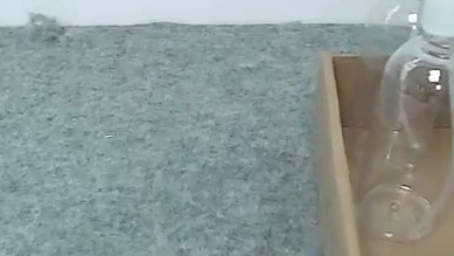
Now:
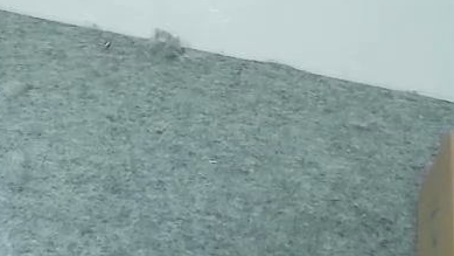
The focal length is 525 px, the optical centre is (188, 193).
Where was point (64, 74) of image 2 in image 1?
out of view
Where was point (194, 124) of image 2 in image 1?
[85, 103]
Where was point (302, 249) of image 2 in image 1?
[207, 202]
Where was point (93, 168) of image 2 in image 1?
out of view
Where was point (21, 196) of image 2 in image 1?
out of view
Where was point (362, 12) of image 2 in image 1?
out of view
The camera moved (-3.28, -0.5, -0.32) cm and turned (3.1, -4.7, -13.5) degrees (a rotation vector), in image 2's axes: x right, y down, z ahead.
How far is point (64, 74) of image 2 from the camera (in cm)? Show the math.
Match in image 1: out of view, so can't triangulate
Depth by eye: about 44.5 cm
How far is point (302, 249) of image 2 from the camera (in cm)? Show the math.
Match in image 1: (207, 202)
Lens distortion: small
With the camera's turn undone = (207, 202) rotated by (-3.1, 4.7, 13.5) degrees = (244, 240)
Parallax in x = 244 - 302 = -58 px
Pixels from centre = 244 - 188 = 56 px
Depth = (focal length * move right - pixels from centre * move ahead) / parallax = (525 * (-3.28) - 56 * (-0.32)) / (-58) = (-1722 - (-17.92)) / (-58) = -1704.08 / (-58) = 29.4 cm
